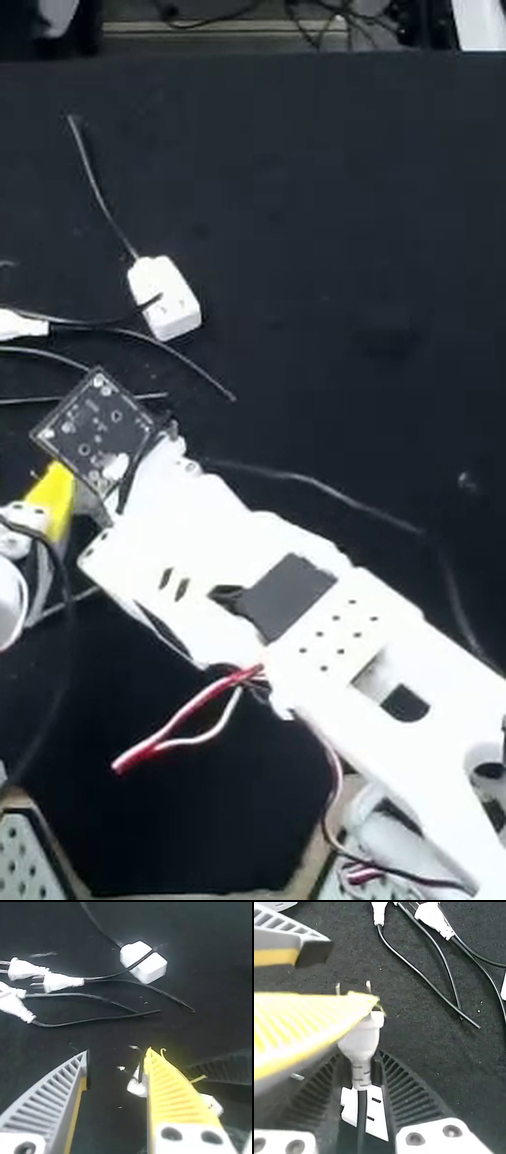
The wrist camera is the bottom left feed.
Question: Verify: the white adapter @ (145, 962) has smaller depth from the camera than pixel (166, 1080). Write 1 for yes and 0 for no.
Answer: 0

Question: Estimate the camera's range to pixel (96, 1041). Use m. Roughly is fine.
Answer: 0.24 m

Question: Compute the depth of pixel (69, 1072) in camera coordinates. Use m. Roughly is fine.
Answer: 0.11 m

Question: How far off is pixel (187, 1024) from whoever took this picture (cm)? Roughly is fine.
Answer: 26 cm

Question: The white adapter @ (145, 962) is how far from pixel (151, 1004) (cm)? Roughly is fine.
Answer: 5 cm

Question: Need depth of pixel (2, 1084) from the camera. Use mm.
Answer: 207 mm

